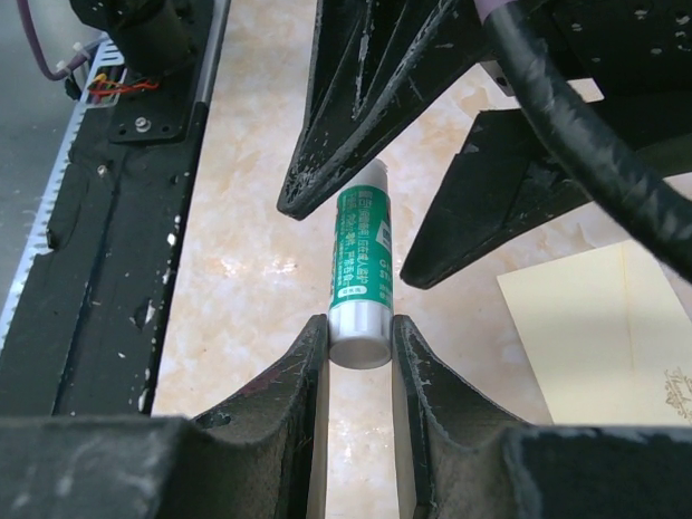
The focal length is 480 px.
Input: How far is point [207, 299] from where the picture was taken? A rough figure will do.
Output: About 37 cm.
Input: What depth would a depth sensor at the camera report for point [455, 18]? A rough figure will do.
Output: About 11 cm.
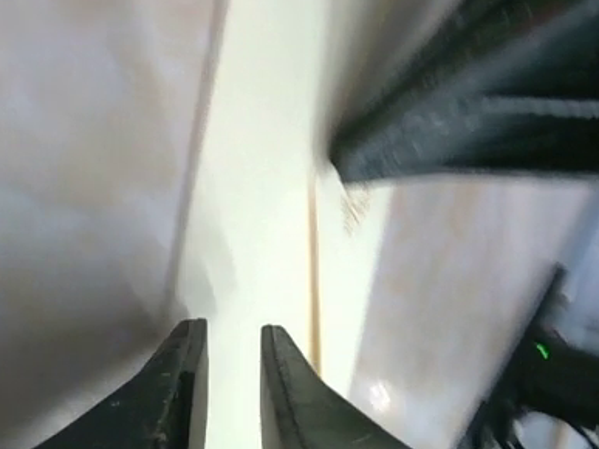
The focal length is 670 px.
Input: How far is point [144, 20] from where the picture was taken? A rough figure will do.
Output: About 12 cm.
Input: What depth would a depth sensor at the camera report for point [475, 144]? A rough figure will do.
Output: About 19 cm.
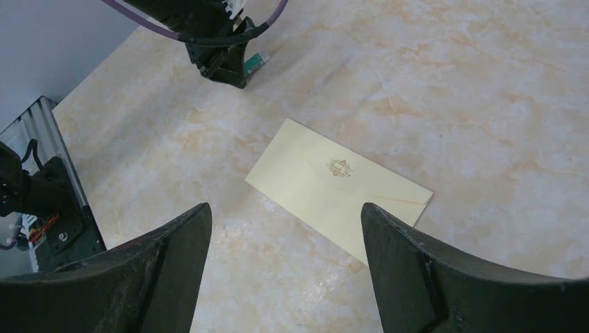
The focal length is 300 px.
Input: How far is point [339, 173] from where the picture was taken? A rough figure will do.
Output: About 39 cm.
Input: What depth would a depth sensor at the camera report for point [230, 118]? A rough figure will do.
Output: About 48 cm.
